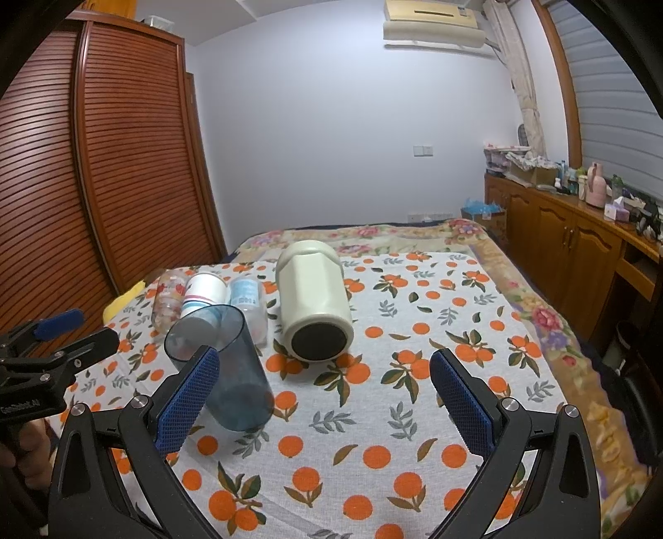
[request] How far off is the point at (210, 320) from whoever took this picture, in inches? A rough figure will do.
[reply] 8
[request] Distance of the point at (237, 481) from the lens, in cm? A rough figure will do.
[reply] 14
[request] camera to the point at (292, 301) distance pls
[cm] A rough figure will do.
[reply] 25
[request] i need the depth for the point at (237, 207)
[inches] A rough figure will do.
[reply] 93
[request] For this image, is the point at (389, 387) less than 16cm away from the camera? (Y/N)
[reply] N
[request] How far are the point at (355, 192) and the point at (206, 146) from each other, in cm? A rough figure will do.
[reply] 153
